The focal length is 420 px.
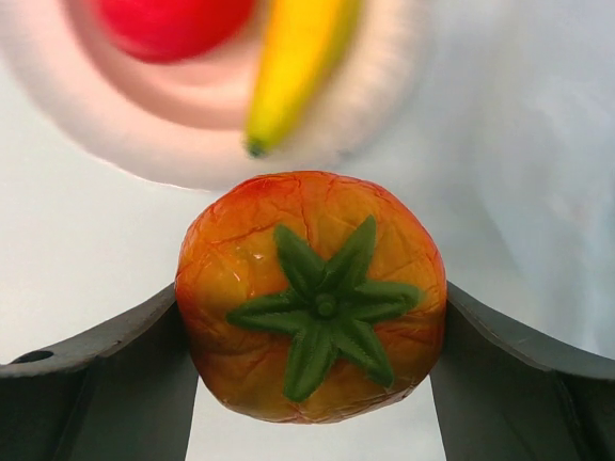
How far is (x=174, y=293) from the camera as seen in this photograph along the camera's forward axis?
0.115 metres

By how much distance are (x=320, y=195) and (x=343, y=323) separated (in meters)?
0.031

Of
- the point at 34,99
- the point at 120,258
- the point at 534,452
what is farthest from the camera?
the point at 120,258

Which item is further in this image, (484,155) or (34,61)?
(484,155)

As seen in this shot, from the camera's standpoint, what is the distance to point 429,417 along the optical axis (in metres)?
0.282

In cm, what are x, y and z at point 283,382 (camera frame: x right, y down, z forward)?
(-0.6, 3.6, 10.2)

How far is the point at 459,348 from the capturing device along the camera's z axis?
0.101m

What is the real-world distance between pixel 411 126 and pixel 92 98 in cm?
17.5

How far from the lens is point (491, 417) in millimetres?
83

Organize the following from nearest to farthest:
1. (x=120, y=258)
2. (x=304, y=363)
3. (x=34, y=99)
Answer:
(x=304, y=363), (x=34, y=99), (x=120, y=258)

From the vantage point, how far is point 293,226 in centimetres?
10.0

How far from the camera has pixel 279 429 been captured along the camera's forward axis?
0.270 metres

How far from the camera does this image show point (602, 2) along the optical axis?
10.32 inches

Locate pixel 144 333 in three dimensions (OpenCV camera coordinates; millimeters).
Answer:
(-34, 21, 88)

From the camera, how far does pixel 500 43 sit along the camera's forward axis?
25.7cm

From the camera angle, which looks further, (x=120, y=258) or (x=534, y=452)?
(x=120, y=258)

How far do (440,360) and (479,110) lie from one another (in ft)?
0.640

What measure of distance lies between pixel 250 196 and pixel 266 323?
0.105 feet

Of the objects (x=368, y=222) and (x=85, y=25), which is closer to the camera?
(x=368, y=222)

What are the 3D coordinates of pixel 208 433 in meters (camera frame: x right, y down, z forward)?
(-0.062, 0.127, 0.264)

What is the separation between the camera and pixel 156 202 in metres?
0.243

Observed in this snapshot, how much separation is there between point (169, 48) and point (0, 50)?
76 mm

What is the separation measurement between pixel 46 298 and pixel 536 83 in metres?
0.322
